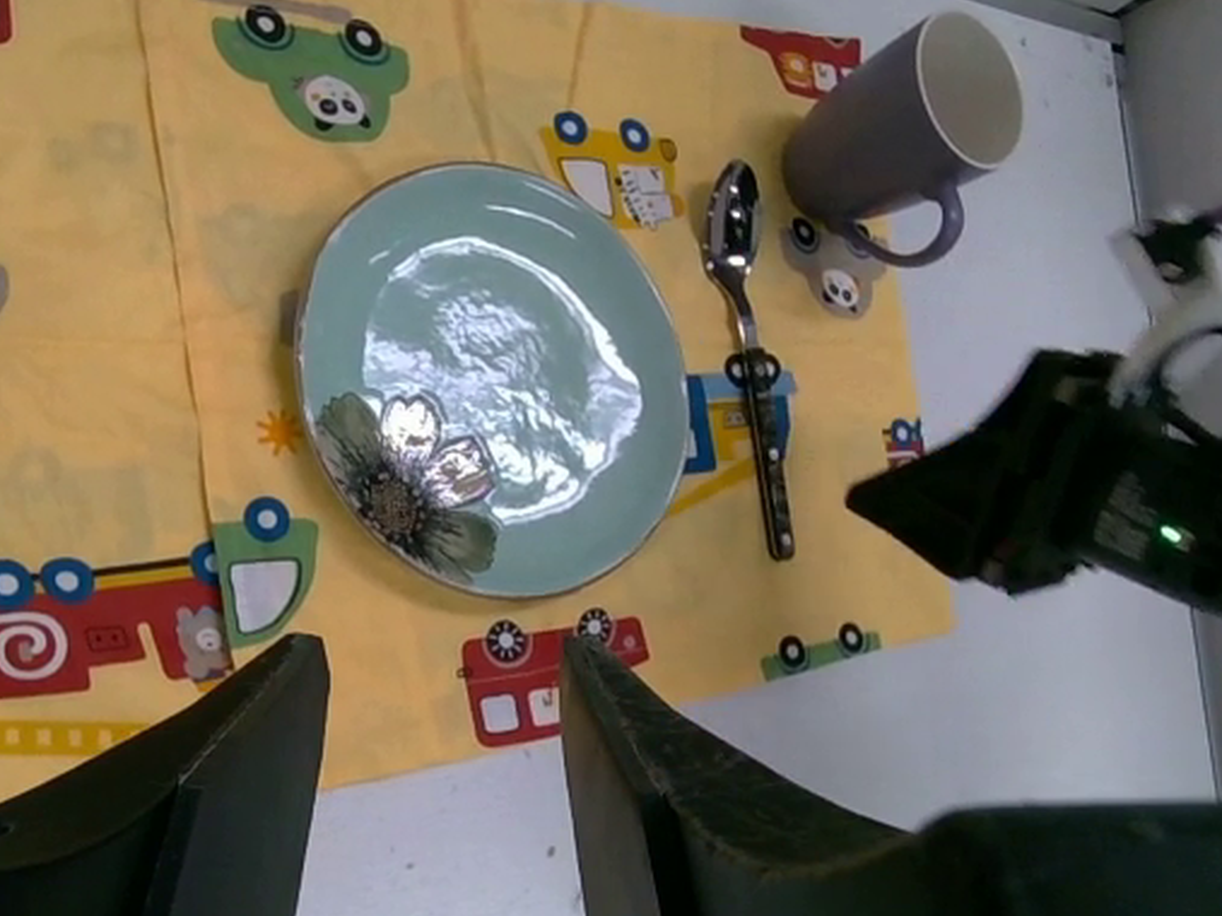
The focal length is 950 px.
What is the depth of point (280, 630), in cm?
38.3
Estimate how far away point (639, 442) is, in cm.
45.8
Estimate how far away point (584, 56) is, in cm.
47.9
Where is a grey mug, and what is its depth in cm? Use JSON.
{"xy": [926, 116], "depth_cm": 44.9}
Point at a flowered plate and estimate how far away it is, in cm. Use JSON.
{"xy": [492, 355], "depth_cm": 43.2}
